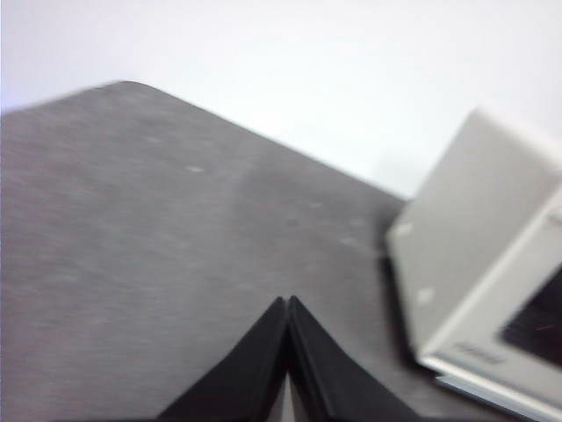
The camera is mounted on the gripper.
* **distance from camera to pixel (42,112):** 47.6 cm
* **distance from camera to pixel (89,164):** 42.1 cm
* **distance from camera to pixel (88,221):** 34.4 cm
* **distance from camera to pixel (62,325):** 25.2 cm
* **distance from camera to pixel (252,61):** 67.8 cm
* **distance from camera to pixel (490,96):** 67.9 cm
